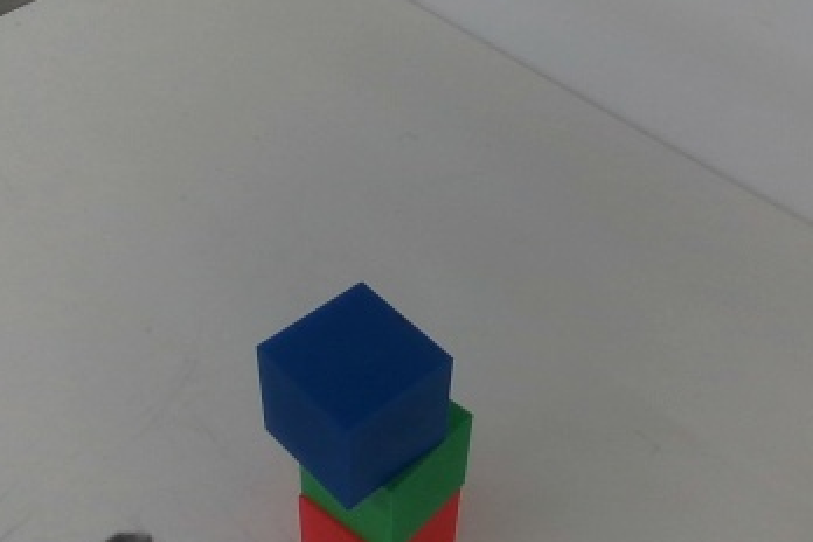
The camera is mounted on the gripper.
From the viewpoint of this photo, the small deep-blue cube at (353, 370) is 15.2 inches away.
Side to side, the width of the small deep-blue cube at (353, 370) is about 2.7 inches.
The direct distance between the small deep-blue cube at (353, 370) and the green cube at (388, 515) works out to 2.5 inches.
